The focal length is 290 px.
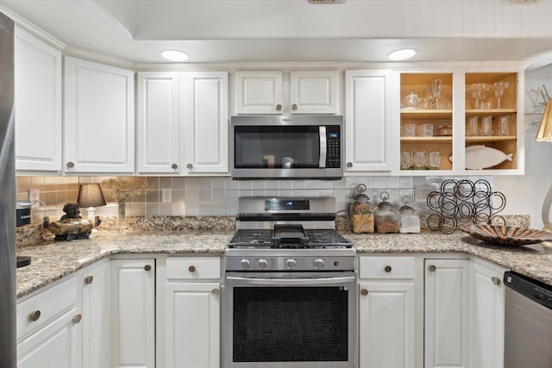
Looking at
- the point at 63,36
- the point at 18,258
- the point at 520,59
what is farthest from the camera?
the point at 520,59

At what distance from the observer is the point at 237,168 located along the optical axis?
205 cm

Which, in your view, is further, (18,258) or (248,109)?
(248,109)

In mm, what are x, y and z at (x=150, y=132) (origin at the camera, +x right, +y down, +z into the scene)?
(-902, -372, 2092)

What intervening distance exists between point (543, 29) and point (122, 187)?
3022 mm

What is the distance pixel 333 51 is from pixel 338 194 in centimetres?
109

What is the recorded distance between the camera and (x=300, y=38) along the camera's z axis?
1.75 metres

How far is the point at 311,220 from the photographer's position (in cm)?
232

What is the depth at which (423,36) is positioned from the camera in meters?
1.73

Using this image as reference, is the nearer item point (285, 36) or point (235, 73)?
point (285, 36)

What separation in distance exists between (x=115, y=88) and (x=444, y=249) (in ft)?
7.89

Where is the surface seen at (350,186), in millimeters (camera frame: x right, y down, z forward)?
(618, 21, 2410)

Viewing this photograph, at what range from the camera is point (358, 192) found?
7.86 feet

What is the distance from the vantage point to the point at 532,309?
133 centimetres

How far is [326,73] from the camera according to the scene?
2092mm

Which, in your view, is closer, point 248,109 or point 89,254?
point 89,254

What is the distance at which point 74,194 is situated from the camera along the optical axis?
2262 mm

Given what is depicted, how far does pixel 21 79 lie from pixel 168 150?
0.86 meters

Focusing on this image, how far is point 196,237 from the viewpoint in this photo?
210 centimetres

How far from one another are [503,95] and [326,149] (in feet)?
4.67

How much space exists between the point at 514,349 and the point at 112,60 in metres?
2.89

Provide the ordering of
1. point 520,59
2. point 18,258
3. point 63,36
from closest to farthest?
point 18,258 → point 63,36 → point 520,59

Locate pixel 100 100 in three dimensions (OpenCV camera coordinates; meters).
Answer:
(-1.18, -0.56, 1.96)
